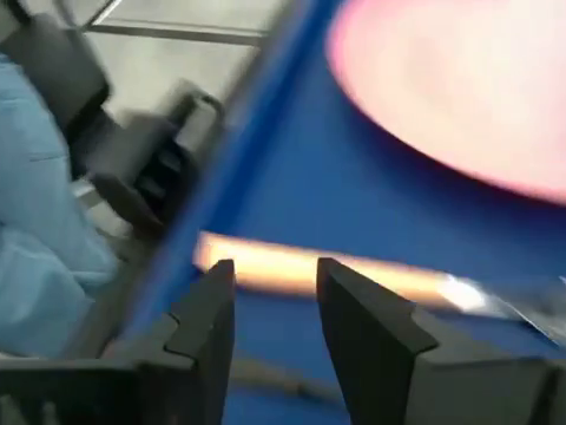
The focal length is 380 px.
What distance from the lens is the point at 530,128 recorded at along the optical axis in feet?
0.728

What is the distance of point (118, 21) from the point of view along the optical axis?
2190 millimetres

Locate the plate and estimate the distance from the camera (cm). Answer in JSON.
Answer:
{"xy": [482, 95], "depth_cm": 24.2}

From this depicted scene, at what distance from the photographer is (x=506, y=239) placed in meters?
0.191

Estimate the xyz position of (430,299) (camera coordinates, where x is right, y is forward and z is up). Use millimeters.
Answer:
(64, 171, -38)

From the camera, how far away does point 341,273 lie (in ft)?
0.324

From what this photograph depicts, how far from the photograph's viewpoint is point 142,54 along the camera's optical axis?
1946 millimetres

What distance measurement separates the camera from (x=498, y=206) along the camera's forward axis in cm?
20.2

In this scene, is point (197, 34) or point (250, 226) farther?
point (197, 34)

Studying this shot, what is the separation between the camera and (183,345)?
59mm

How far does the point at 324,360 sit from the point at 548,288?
4.05 inches

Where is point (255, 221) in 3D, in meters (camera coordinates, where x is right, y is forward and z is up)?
(-0.016, 0.209, -0.005)

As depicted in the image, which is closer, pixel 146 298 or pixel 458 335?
pixel 458 335

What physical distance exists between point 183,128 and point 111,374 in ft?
0.616

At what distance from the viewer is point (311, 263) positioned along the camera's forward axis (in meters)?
0.176

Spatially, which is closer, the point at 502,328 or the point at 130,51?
the point at 502,328

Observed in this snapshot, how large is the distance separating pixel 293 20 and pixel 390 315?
280 millimetres

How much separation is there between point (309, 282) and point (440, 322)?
0.336ft
